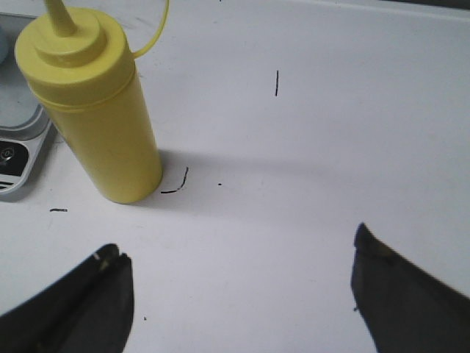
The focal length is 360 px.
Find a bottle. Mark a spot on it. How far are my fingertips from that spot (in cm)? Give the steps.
Where the fingertips would meet: at (242, 267), depth ≈ 11.7 cm
Bottle: at (74, 55), depth ≈ 19.4 cm
Ahead = object depth - fingertip depth = 19.4 - 11.7 = 7.7 cm
Right of the fingertips ≈ -8.7 cm
Down from the fingertips ≈ -9.2 cm
Total distance = √(ahead² + right² + down²) = √(7.7² + (-8.7)² + (-9.2)²) = 14.8 cm
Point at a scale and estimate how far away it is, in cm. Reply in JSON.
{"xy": [25, 123], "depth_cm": 33.1}
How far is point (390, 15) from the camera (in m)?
0.479
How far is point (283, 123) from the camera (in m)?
0.388
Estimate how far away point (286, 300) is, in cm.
30.1
